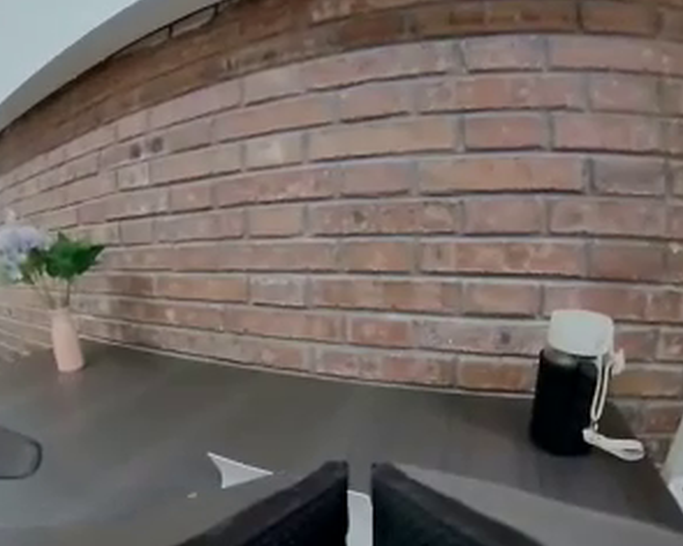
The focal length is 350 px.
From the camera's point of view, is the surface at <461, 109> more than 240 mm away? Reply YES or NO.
YES.
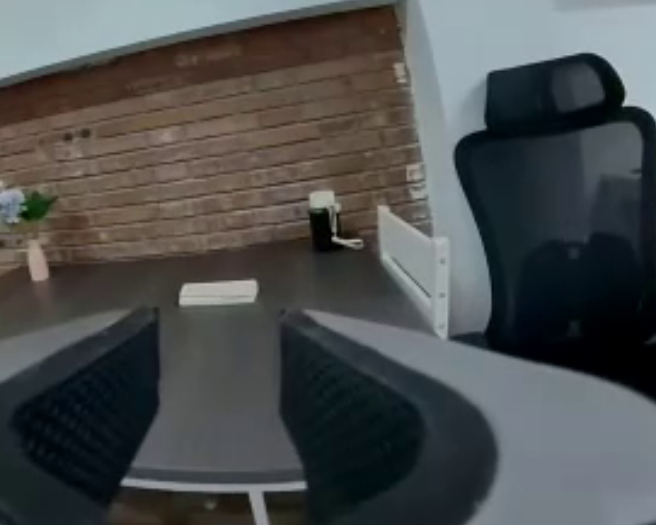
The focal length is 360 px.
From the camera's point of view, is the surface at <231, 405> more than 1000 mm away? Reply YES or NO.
NO.
